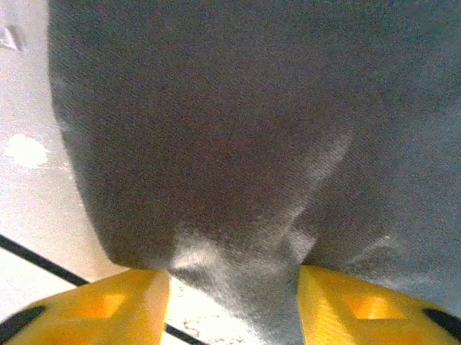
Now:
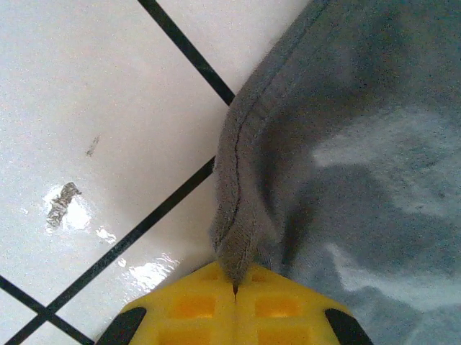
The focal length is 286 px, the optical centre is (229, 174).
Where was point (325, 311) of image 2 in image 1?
on the gripper
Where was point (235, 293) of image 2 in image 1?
on the gripper
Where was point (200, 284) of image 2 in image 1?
on the gripper
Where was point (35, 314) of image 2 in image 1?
out of view
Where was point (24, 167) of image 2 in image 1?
out of view
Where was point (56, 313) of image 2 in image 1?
out of view
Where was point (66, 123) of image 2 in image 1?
out of view
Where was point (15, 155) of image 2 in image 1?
out of view
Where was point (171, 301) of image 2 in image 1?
on the gripper
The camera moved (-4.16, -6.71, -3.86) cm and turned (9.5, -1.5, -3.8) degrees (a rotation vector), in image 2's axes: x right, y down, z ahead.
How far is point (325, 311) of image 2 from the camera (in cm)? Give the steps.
Same point in image 1: it moves with the camera, so can't triangulate
Estimated depth ≈ 6.3 cm
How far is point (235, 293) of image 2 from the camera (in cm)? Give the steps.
Same point in image 1: it moves with the camera, so can't triangulate
Estimated depth ≈ 7.1 cm
